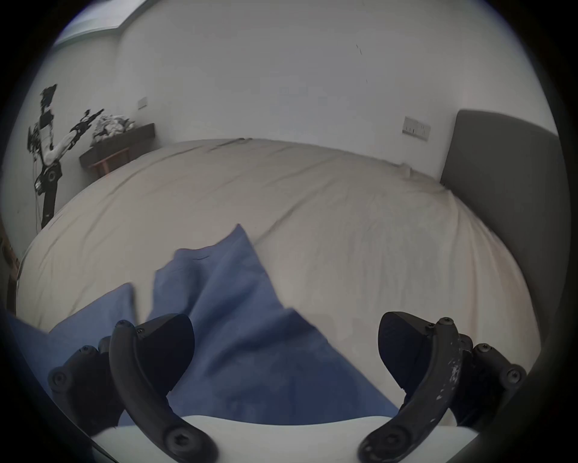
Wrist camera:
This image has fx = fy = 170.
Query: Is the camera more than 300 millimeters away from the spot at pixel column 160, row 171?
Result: yes
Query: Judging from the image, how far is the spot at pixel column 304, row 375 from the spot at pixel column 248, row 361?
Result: 50 millimeters
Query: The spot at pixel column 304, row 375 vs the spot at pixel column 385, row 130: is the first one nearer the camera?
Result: yes
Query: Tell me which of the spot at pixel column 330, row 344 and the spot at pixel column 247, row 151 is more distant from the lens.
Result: the spot at pixel column 247, row 151
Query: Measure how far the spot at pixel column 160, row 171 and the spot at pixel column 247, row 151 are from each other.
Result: 381 millimeters
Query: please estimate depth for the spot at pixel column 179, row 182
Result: 420 millimeters
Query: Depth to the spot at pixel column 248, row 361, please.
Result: 116 millimeters
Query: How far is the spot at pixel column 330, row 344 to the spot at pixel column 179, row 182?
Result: 521 millimeters
